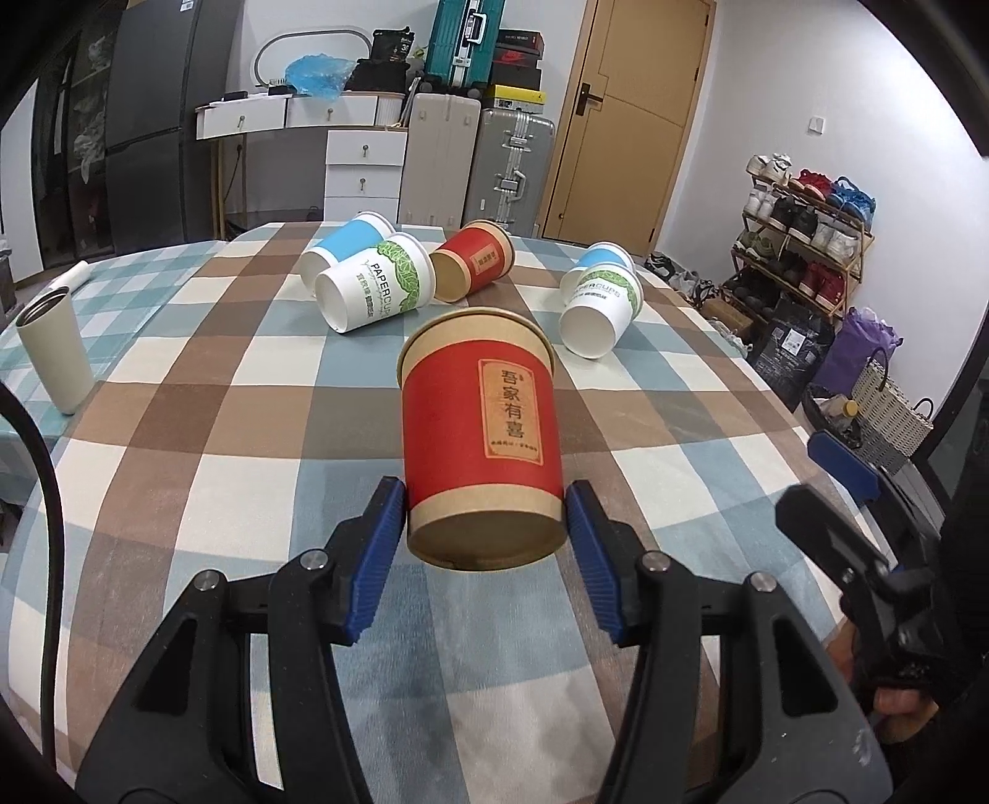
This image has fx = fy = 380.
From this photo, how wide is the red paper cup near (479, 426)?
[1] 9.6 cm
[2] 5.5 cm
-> 2
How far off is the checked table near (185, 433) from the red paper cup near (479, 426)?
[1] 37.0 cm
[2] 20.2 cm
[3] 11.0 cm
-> 2
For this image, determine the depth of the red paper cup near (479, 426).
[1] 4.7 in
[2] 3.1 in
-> 1
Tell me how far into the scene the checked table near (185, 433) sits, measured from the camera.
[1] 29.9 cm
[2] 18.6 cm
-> 2
